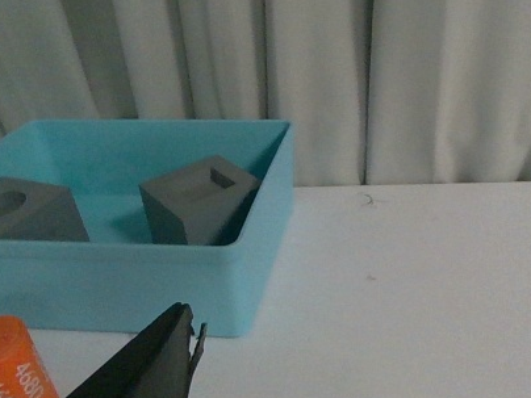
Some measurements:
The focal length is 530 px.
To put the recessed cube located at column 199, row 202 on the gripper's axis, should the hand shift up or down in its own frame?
down
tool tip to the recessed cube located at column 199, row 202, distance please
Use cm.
roughly 40.4 centimetres
